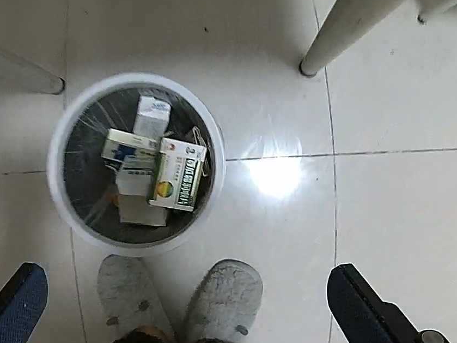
open gripper how much for the green-and-white box at (178, 175)?
Answer:
62 mm
Guess how far the white box at (152, 116) is from the lens.
Answer:
483 mm
The green-and-white box at (178, 175) — how long is it?
Answer:
94 mm
Could you estimate how far the green-and-white box at (178, 175) is from the camera?
Answer:
463 mm
